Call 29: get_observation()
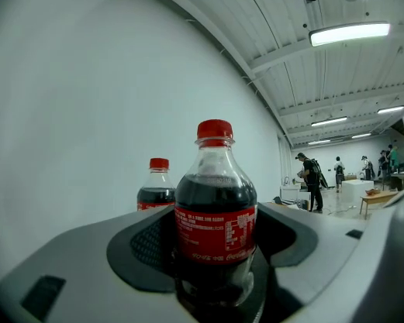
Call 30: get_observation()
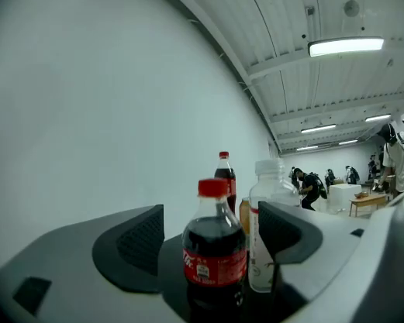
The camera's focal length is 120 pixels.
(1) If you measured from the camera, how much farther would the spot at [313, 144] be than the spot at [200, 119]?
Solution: Estimated 305.6 centimeters.
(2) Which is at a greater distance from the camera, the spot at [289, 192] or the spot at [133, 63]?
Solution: That's the spot at [133, 63].
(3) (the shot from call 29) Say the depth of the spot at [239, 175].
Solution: It's 7.2 centimeters away.
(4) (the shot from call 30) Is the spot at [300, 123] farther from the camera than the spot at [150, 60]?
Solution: Yes
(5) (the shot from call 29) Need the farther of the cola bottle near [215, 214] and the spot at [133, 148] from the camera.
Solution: The spot at [133, 148], by depth.
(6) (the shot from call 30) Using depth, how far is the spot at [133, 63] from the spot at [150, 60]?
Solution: roughly 12.5 centimeters
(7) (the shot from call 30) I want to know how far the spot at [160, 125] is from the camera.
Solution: The spot at [160, 125] sits about 53.6 centimeters away.
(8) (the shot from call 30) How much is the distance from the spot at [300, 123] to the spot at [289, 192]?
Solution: It's about 430.5 centimeters.
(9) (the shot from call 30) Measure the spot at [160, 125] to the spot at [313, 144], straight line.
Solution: Close to 606.8 centimeters.
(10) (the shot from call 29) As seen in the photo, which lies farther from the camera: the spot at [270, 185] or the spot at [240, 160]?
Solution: I think the spot at [270, 185].
